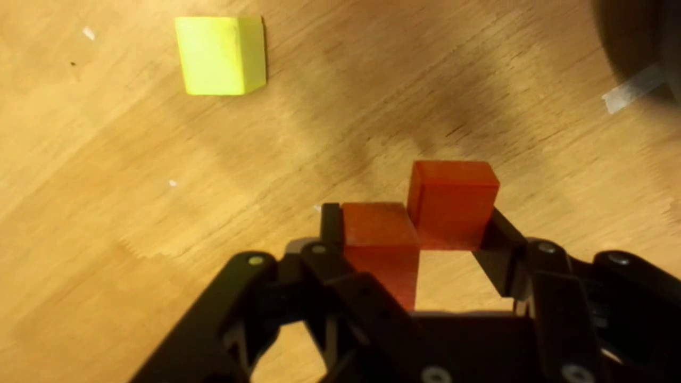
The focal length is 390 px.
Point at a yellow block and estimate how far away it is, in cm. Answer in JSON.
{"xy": [221, 41], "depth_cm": 17.2}
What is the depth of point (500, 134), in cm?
22.0
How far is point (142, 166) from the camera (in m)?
0.232
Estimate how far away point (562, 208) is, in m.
0.240
